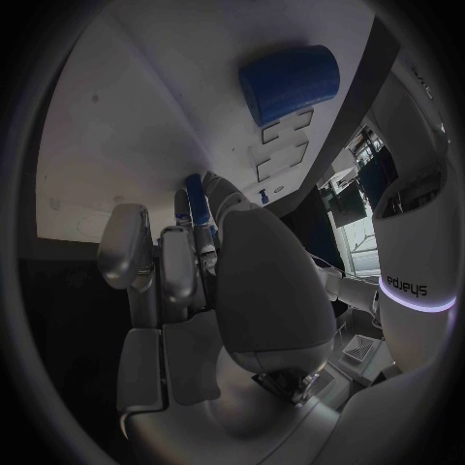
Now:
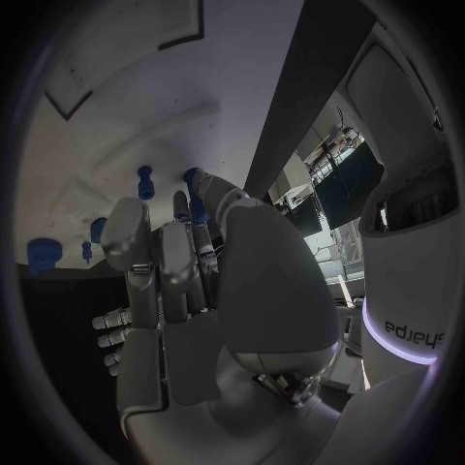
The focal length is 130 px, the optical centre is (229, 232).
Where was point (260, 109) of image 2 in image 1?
[312, 157]
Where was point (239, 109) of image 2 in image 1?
[303, 161]
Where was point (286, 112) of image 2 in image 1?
[324, 153]
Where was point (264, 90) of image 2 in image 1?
[314, 152]
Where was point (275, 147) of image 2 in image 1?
[319, 166]
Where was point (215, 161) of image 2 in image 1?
[289, 180]
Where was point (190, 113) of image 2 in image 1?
[285, 168]
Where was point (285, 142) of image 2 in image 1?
[325, 162]
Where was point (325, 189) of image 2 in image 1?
[366, 175]
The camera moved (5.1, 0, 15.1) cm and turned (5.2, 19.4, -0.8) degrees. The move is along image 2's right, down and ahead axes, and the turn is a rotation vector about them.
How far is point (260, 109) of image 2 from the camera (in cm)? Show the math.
Match in image 1: (312, 157)
Lens distortion: too large to triangulate
Depth ≈ 9.7 cm
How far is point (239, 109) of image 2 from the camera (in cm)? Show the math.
Match in image 1: (303, 161)
Lens distortion: too large to triangulate
Depth ≈ 9.0 cm
